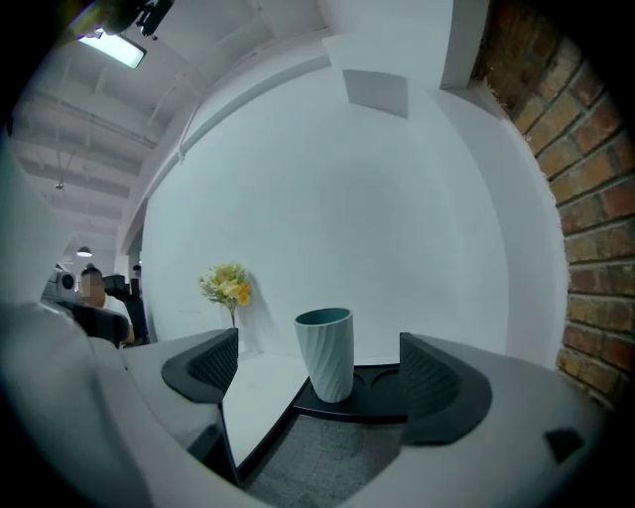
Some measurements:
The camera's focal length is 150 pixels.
Quick one: depth of the pale teal ribbed cup at (326, 352)? Answer: 0.162 metres.
Is it the case that the spot at pixel (385, 389) is closer to the camera than the spot at pixel (323, 202)? (yes/no) Answer: Yes.
Which is at a greater distance from the camera, the spot at pixel (207, 238) or the spot at pixel (340, 277)? Answer: The spot at pixel (207, 238).
